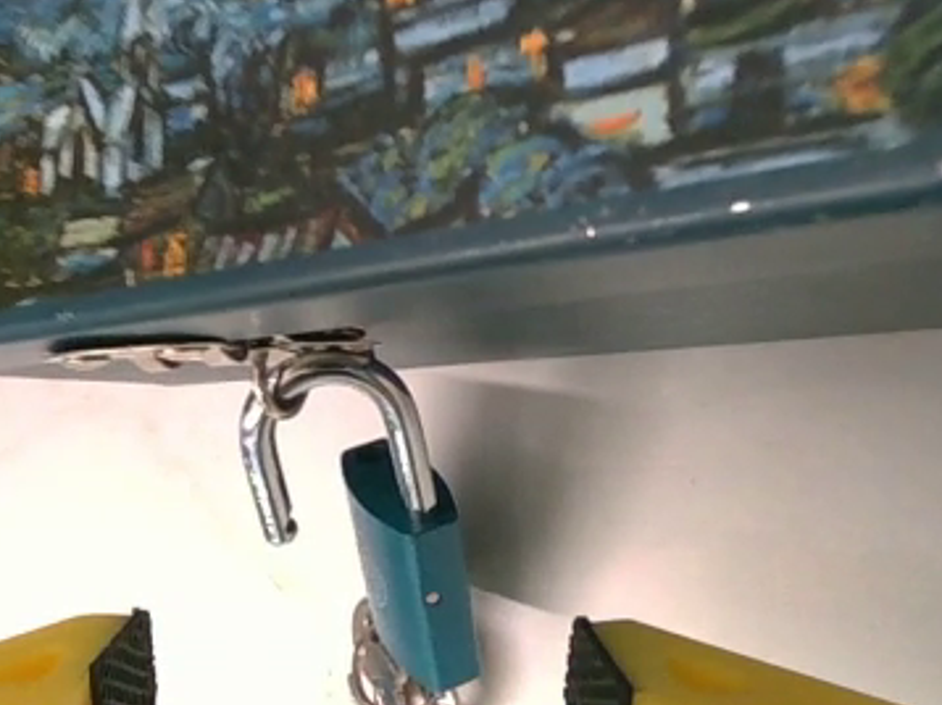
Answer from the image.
Input: How far away from the viewer does the small silver key near 380,685 sit? I need it in cm.
Output: 15.3cm
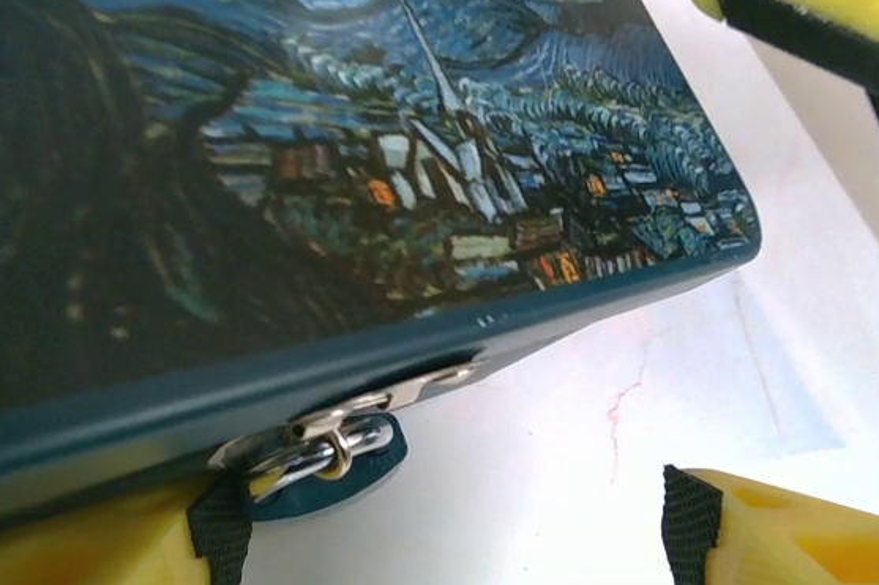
Input: How far away from the viewer does the metal latch sit? I need it in cm.
Output: 9.1cm
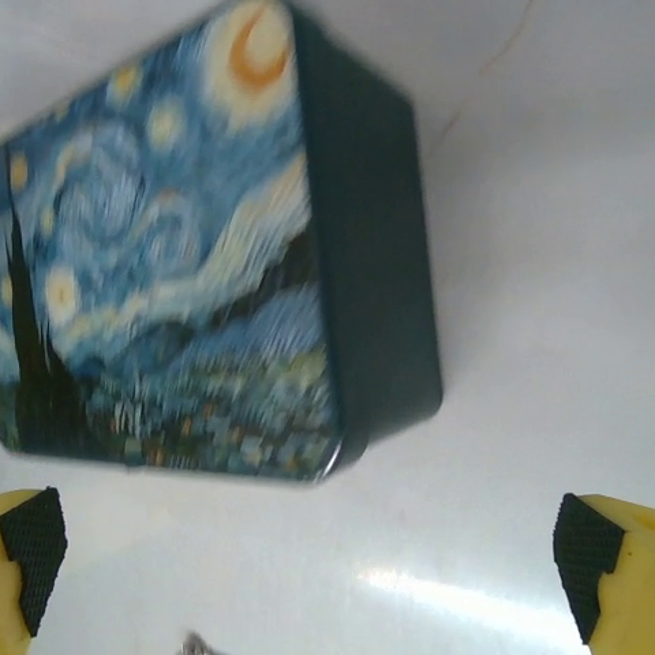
Input: How far away from the viewer does the starry box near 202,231 sit? I need it in cm.
Output: 15.0cm
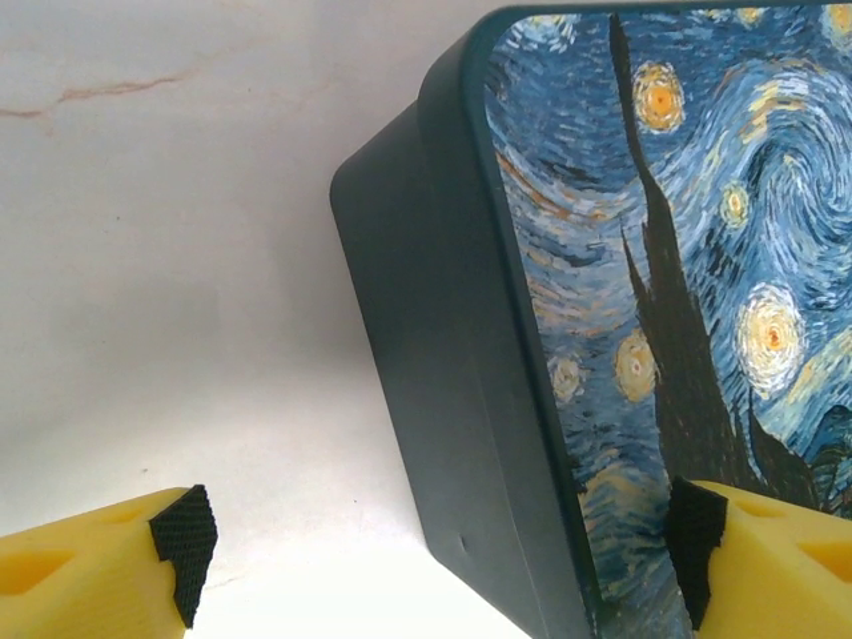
Input: How far away from the viewer does the starry box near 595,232 sit? I need it in cm.
Output: 8.1cm
